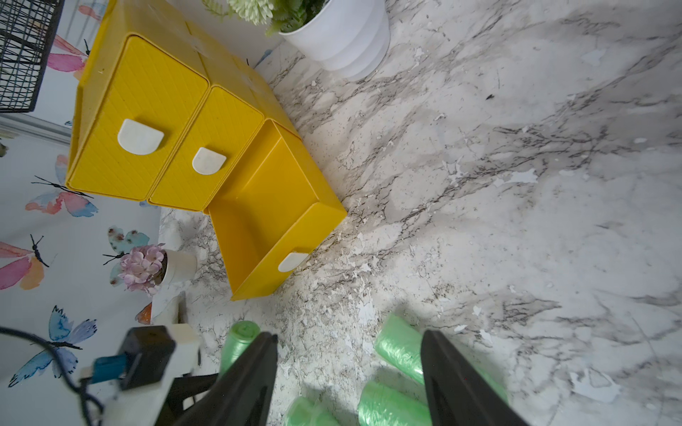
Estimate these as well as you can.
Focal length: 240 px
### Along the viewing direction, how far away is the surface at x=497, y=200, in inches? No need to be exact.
The depth is 9 in.

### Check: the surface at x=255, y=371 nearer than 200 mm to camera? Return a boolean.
true

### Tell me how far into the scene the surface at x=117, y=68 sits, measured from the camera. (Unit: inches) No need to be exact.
9 in.

